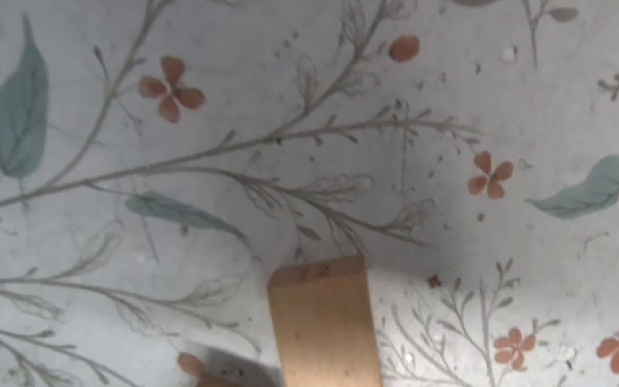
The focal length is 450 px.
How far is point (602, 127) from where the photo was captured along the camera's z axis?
0.364 ft

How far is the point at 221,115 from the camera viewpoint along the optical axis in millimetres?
120

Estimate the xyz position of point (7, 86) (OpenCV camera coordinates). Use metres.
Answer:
(-0.069, -0.023, 0.124)

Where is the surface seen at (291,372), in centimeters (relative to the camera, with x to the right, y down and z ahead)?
(-0.4, 4.3, 11.5)

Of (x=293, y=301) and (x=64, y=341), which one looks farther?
(x=64, y=341)

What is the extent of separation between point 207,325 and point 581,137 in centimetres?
11.4

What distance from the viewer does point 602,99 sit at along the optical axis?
11.0 cm

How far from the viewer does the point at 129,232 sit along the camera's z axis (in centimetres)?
12.7

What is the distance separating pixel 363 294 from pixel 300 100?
0.048 meters

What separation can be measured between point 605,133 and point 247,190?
0.098 m

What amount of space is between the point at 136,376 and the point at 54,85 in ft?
0.240

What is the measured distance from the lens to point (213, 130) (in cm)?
12.1

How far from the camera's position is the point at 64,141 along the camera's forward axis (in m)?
0.125

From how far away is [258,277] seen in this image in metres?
0.127

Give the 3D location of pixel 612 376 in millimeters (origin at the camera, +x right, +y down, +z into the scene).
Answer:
(94, 53, 121)

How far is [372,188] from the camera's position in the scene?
0.393 ft

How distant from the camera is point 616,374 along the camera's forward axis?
120 mm

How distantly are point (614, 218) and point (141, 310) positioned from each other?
0.440 ft
